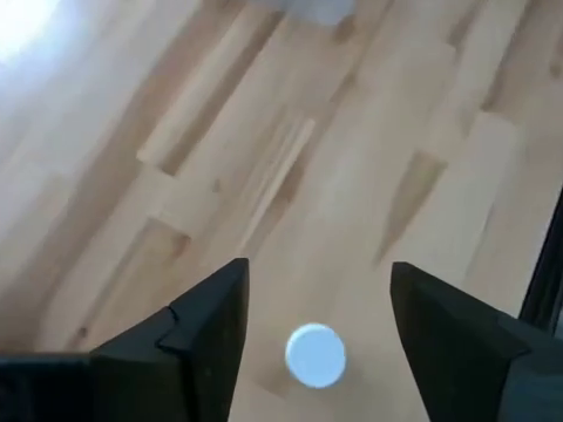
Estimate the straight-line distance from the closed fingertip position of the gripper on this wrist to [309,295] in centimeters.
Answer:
24.1

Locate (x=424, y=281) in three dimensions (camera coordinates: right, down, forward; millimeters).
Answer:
(34, 17, 89)

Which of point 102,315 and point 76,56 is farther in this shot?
point 76,56

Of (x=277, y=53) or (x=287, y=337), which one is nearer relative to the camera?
(x=287, y=337)

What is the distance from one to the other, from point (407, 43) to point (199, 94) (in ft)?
0.74

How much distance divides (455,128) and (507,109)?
0.06m

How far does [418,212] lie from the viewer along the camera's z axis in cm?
36.4

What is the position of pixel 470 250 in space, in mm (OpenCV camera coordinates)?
(181, 38, 358)

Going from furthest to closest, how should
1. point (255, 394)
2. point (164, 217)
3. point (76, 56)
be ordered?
point (76, 56) → point (164, 217) → point (255, 394)

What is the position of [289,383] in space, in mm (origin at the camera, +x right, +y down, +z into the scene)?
(7, 149, 324)

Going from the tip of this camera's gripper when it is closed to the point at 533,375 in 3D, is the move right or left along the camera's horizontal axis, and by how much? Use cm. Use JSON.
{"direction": "right", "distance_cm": 2.3}

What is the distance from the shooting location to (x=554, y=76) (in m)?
0.40

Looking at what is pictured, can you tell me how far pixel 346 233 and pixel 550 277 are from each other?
19.5 cm

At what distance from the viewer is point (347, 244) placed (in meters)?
0.35

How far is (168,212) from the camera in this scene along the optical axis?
1.170 feet

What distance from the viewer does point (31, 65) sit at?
0.39 metres

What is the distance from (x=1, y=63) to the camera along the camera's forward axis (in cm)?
39.0

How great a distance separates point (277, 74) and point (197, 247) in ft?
0.63

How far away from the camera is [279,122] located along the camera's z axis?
0.38 metres

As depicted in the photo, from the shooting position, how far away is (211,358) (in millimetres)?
74

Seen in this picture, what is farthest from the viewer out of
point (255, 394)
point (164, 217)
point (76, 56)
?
point (76, 56)

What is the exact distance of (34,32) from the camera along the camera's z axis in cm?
39.9

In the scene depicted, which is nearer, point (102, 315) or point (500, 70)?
point (102, 315)

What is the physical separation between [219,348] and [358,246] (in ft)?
0.95

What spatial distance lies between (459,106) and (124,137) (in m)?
0.34

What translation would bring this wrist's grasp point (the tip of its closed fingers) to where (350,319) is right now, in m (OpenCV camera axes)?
(0.049, 0.078, 0.230)

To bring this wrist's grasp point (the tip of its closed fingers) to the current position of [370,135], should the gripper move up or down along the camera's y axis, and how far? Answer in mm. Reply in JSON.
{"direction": "up", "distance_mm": 96}
